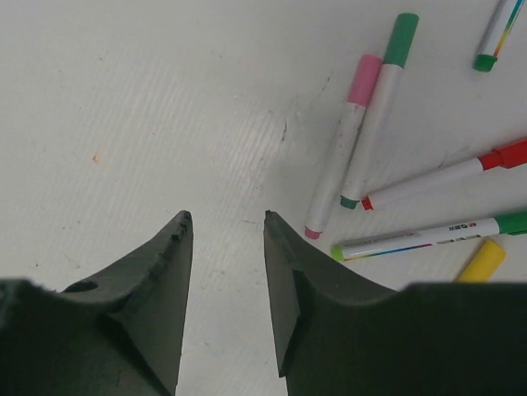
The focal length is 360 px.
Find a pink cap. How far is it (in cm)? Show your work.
Position in the image: (370, 64)
Edges: (357, 103), (373, 55)
Apparent size = sqrt((373 - 357)^2 + (103 - 55)^2) = 51 px
Real size: about 3.0 cm
Distance = focal length * real size / apparent size = 360 * 3.0 / 51 = 21.2 cm
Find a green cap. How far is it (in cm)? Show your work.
Position in the image: (407, 22)
Edges: (393, 64), (409, 13)
Apparent size = sqrt((409 - 393)^2 + (64 - 13)^2) = 53 px
Real size: about 3.0 cm
Distance = focal length * real size / apparent size = 360 * 3.0 / 53 = 20.4 cm
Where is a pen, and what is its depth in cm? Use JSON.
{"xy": [509, 223], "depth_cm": 21.1}
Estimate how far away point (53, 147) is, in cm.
29.3
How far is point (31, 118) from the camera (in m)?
0.295
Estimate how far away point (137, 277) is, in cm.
8.0
